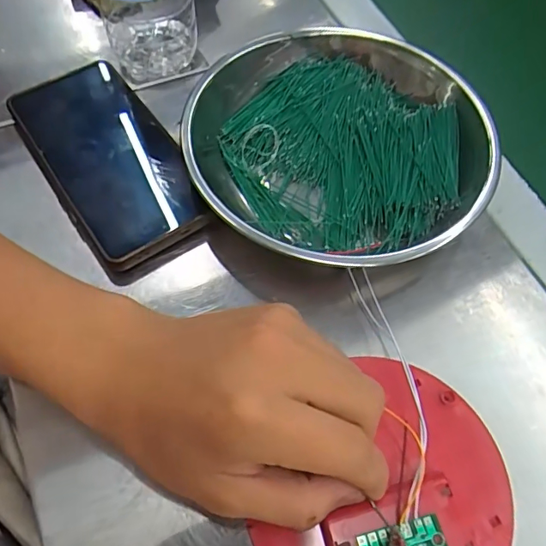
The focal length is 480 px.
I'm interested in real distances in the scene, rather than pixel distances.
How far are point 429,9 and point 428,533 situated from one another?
1.945ft

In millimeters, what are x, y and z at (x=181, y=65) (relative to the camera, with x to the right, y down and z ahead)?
(-69, -156, 362)

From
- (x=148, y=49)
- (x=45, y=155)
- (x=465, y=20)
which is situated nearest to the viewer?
(x=45, y=155)

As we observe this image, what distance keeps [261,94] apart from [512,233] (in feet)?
0.633

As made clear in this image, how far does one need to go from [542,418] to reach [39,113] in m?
0.362

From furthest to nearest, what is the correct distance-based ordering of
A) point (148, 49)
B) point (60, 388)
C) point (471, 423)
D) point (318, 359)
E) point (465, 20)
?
point (465, 20)
point (148, 49)
point (471, 423)
point (60, 388)
point (318, 359)

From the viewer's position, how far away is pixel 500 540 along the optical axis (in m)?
0.218

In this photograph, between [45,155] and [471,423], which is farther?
[45,155]

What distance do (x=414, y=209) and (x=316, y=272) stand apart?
7.1cm

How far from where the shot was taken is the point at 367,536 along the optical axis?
0.666 feet

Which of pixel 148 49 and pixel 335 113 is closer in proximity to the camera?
pixel 335 113

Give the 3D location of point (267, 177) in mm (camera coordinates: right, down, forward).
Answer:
(-4, -63, 315)

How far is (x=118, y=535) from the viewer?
0.444 meters

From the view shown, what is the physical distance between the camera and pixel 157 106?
1.244ft

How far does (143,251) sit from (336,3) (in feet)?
1.500

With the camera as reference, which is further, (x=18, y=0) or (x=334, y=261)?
(x=18, y=0)

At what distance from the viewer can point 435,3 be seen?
58.3 centimetres

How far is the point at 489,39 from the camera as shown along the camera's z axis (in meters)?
0.639

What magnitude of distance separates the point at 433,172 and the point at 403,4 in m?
0.377

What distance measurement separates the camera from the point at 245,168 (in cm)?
31.8

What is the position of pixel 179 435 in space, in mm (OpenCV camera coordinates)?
(-34, 60, 178)

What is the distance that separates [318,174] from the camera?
12.29 inches

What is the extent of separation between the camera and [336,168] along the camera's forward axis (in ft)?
1.023
